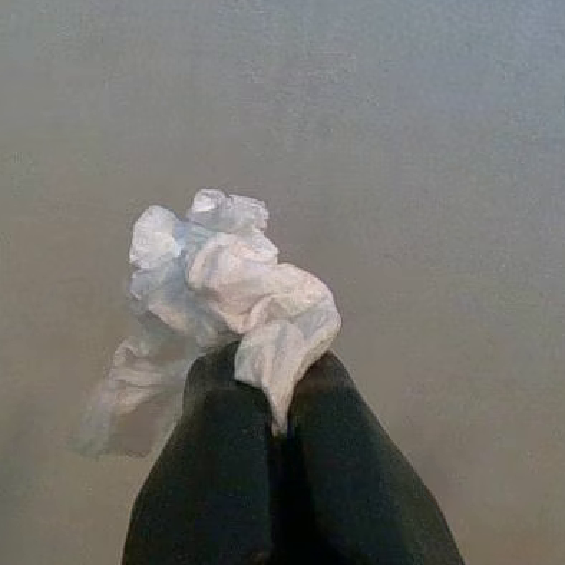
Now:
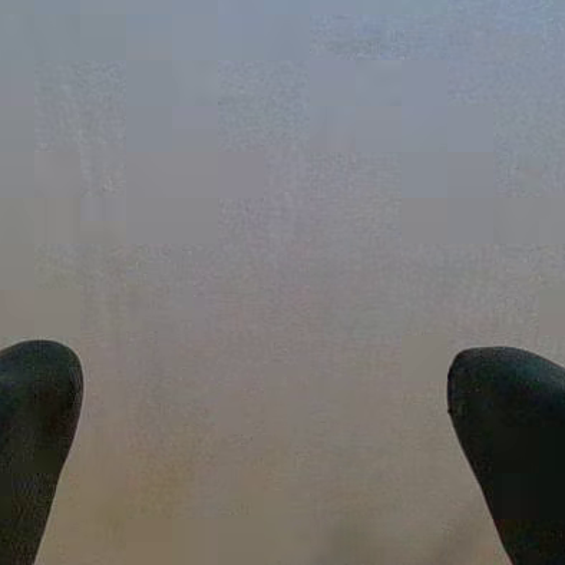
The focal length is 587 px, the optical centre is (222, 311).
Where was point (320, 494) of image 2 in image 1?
[444, 381]
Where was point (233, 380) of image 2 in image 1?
[393, 235]
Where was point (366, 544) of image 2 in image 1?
[473, 446]
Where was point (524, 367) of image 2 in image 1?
on the gripper
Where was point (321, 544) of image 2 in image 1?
[428, 435]
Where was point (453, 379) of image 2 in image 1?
on the gripper
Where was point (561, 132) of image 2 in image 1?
out of view
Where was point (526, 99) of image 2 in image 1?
out of view
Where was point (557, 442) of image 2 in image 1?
on the gripper
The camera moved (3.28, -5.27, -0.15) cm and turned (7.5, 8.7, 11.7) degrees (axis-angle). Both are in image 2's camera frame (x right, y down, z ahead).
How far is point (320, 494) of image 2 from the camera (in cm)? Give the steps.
In image 1: (444, 381)
Lens distortion: small
Corrected for the turn = (444, 381) rotated by (-7.5, -8.7, -11.7) degrees = (367, 418)
Shift in y = 418 − 494 = -76 px
Pixels from centre = 418 − 311 = 107 px
Depth = (focal length × move down − pixels from centre × move ahead) ÷ shift = (587 × (-5.27) − 107 × (-0.15)) ÷ (-76) = (-3093.49 − (-16.05)) ÷ (-76) = -3077.44 ÷ (-76) = 40.5 cm
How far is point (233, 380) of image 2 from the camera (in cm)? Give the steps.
In image 1: (393, 235)
Lens distortion: small
Corrected for the turn = (393, 235) rotated by (-7.5, -8.7, -11.7) degrees = (289, 290)
Shift in y = 290 − 380 = -90 px
Pixels from centre = 290 − 311 = -21 px
Depth = (focal length × move down − pixels from centre × move ahead) ÷ shift = (587 × (-5.27) − (-21) × (-0.15)) ÷ (-90) = (-3093.49 − 3.15) ÷ (-90) = -3096.64 ÷ (-90) = 34.4 cm
